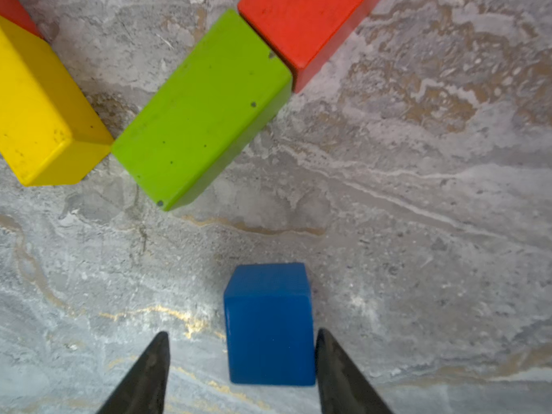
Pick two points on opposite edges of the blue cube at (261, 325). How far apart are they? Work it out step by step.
Physical size: about 2.9 cm
Edges: (226, 328), (313, 323)
Size in the image = sqrt((313 - 226)^2 + (328 - 323)^2) = 87 px
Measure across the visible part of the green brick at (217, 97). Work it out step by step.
Physical size: about 6.2 cm
Edges: (137, 182), (267, 46)
Size in the image = sqrt((267 - 137)^2 + (182 - 46)^2) = 188 px
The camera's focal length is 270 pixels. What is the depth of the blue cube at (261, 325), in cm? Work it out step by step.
Depth = focal length * physical size / size in the image = 270 * 2.9 / 87 = 9.0 cm
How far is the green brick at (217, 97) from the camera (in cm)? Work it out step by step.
Depth = focal length * physical size / size in the image = 270 * 6.2 / 188 = 8.9 cm
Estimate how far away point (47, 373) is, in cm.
14.1
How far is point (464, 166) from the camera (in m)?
0.107
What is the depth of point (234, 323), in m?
0.092
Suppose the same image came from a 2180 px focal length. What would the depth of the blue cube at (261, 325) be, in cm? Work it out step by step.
Depth = focal length * physical size / size in the image = 2180 * 2.9 / 87 = 72.7 cm
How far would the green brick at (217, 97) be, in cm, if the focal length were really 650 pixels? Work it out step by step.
Depth = focal length * physical size / size in the image = 650 * 6.2 / 188 = 21.4 cm
